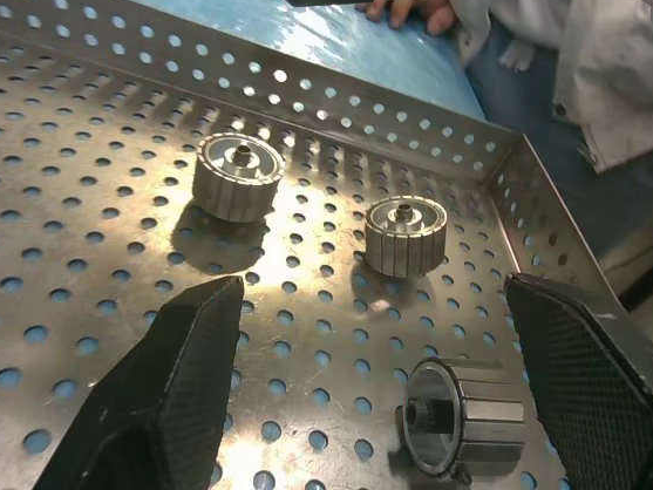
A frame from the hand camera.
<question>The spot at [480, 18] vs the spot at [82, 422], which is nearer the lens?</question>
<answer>spot at [82, 422]</answer>
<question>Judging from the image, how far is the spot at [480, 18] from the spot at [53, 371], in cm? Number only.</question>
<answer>57.4</answer>
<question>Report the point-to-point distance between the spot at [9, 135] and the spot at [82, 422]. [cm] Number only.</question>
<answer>18.2</answer>
